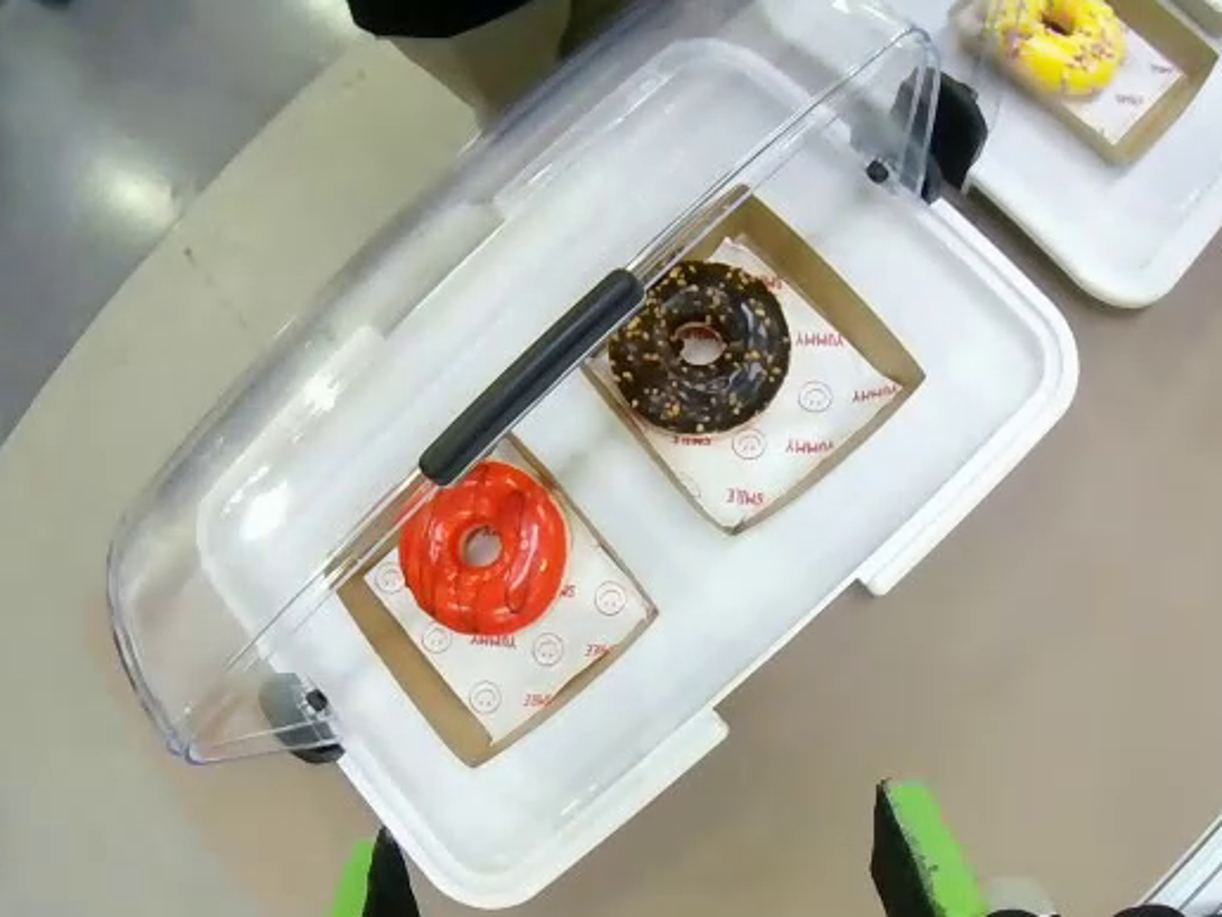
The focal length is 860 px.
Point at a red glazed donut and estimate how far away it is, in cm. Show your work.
Position in the image: (500, 595)
Opposite edges: (429, 614), (548, 495)
Size in pixels = sqrt((548 - 429)**2 + (614 - 495)**2) = 168 px
Real size ~ 8.8 cm
Distance = focal length * real size / size in pixels = 860 * 8.8 / 168 = 45.0 cm
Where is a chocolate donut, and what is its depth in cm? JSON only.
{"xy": [716, 304], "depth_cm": 42.2}
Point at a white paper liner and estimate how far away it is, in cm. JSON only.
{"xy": [505, 678], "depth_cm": 46.7}
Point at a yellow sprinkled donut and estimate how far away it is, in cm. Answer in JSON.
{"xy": [1059, 36], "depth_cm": 37.3}
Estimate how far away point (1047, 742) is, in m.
0.402
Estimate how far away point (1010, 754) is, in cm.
40.7
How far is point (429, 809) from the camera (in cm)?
46.5
